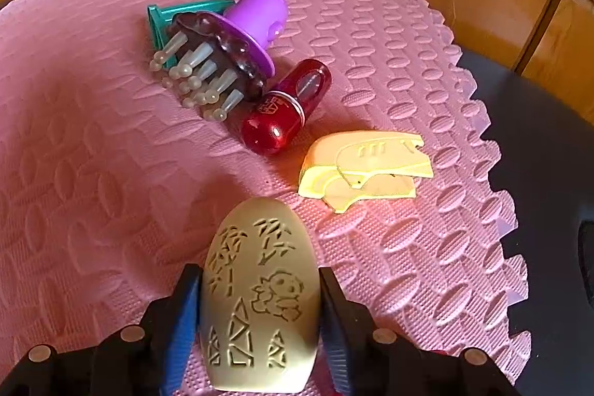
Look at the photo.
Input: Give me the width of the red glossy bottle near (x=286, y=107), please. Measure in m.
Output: 0.024 metres
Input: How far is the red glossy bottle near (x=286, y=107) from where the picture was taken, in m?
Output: 0.150 metres
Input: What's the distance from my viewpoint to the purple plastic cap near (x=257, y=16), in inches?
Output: 6.0 inches
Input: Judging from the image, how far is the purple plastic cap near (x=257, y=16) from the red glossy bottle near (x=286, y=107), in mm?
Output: 55 millimetres
